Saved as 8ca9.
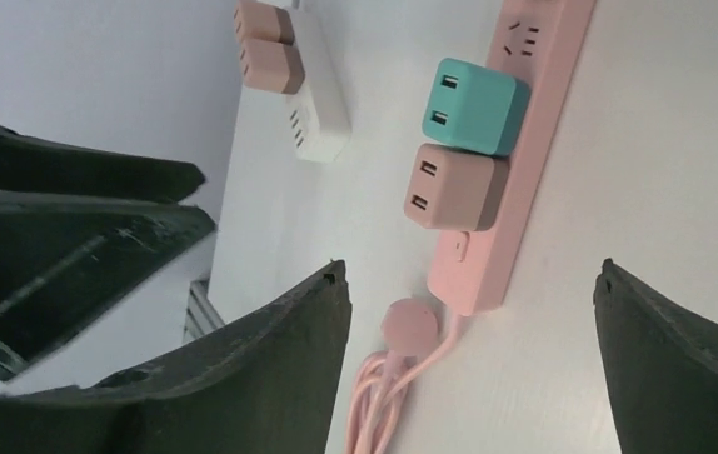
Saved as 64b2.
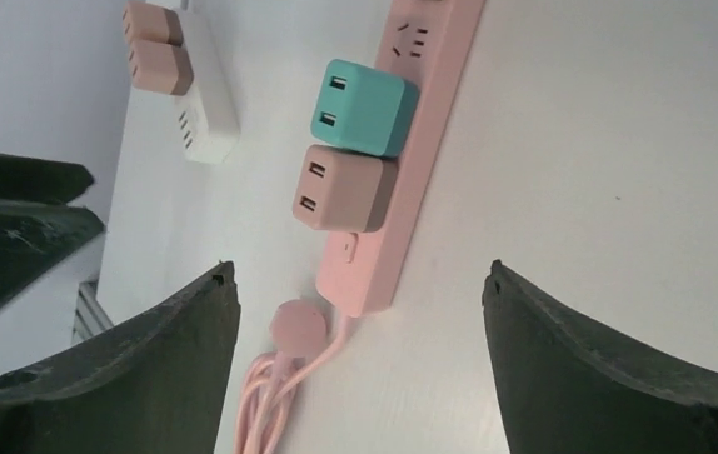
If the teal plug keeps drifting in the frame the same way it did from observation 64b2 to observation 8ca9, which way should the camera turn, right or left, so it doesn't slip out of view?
right

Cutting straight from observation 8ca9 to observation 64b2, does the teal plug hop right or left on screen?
left

